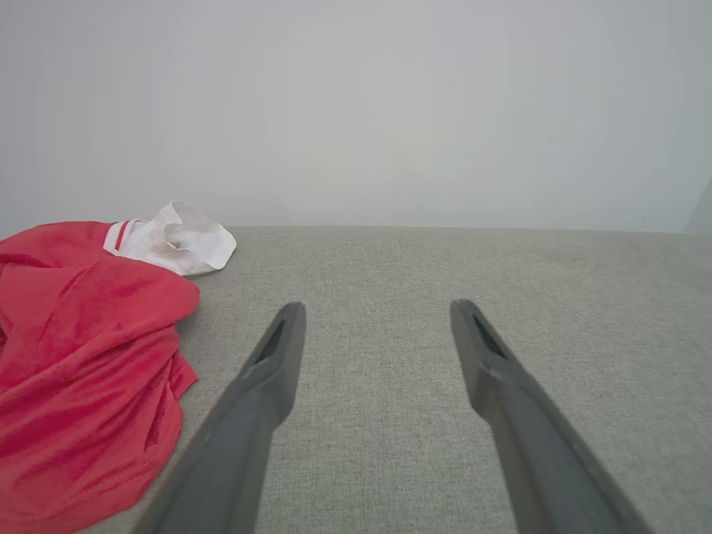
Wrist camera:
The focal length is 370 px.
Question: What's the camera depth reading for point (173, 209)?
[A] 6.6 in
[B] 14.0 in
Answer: [B] 14.0 in

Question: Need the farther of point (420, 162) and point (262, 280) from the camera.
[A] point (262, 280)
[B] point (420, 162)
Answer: [B] point (420, 162)

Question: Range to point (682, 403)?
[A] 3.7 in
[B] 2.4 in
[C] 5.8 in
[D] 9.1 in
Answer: [D] 9.1 in

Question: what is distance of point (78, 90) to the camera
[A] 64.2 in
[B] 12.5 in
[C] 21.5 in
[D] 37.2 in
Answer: [C] 21.5 in

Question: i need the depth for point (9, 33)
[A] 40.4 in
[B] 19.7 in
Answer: [B] 19.7 in

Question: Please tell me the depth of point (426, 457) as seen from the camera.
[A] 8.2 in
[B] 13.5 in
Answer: [A] 8.2 in

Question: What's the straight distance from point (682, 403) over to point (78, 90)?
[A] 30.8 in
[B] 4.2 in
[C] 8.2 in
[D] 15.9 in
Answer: [A] 30.8 in

